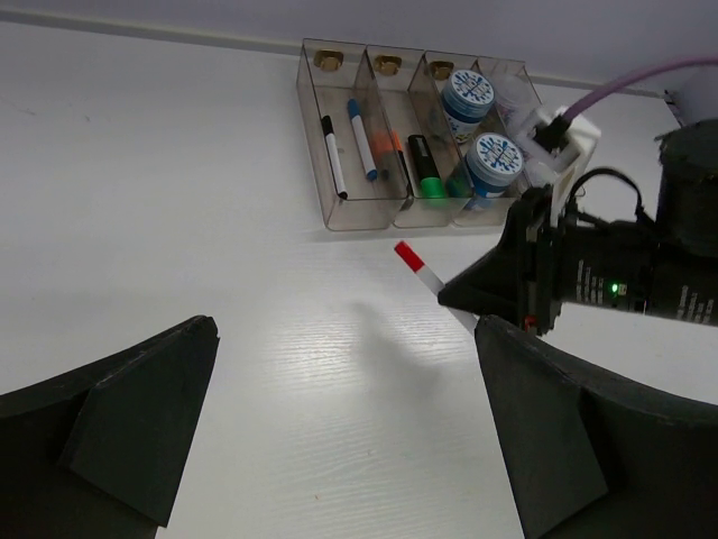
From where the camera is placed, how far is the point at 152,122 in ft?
1.577

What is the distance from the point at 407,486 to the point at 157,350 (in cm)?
33.3

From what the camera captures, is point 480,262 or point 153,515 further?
point 480,262

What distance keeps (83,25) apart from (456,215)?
502 millimetres

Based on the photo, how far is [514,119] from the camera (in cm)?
57.4

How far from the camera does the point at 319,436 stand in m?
0.383

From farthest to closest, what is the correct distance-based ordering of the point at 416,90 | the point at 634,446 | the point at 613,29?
the point at 613,29
the point at 416,90
the point at 634,446

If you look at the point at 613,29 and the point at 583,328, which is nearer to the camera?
the point at 583,328

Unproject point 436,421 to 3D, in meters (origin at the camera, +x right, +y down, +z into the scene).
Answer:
(0.071, 0.139, 0.417)

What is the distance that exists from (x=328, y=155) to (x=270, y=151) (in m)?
0.088

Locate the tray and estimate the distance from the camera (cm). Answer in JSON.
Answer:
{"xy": [381, 215], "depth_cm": 46.9}

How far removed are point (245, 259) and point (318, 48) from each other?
285 mm

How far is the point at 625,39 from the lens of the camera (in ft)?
2.333

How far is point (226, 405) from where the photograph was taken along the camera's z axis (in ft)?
1.225

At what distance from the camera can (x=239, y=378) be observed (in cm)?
38.6

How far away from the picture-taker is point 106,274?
15.54 inches

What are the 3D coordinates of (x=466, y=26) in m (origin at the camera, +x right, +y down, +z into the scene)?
(0.153, -0.368, 0.642)

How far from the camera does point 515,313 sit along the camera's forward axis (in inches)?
13.58
